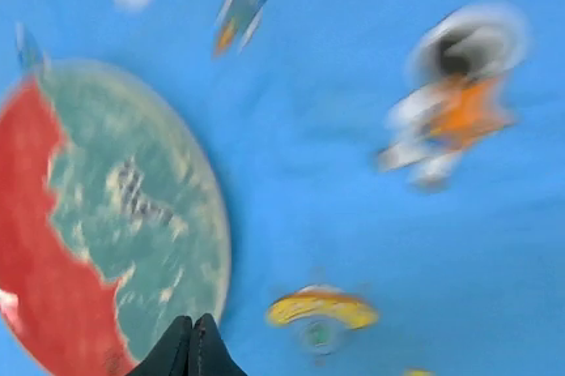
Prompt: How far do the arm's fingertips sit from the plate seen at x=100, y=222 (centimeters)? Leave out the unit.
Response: 21.0

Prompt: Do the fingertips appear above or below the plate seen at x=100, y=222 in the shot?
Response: below

